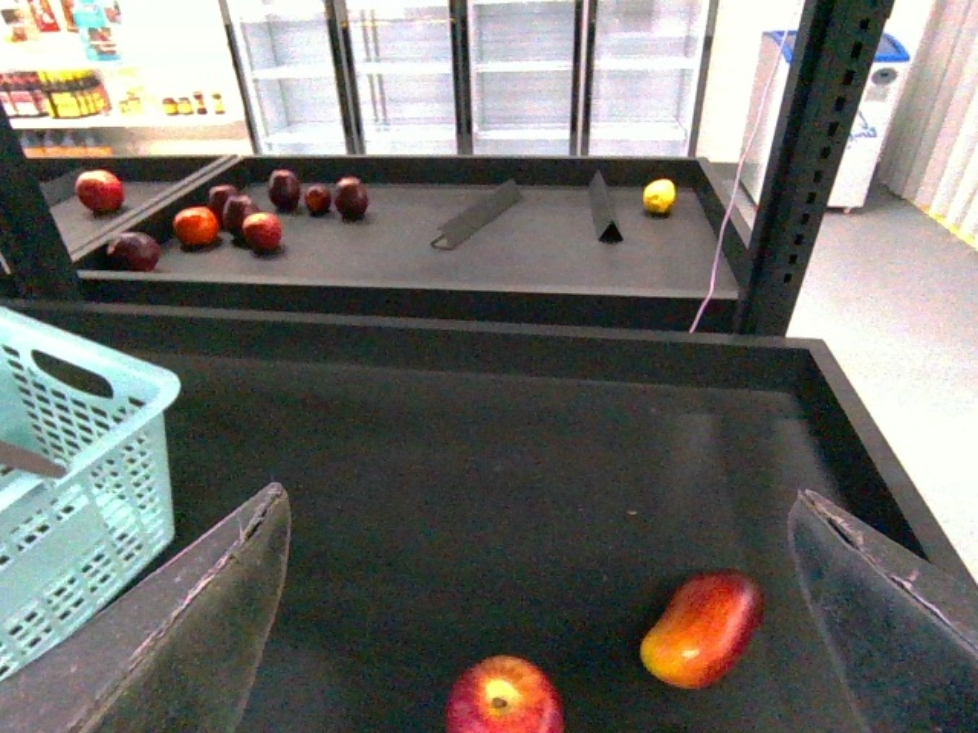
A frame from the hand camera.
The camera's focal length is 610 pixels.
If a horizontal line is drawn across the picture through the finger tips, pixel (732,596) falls below it.
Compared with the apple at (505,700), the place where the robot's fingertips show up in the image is higher.
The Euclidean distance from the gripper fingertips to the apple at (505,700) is 36.7 centimeters.
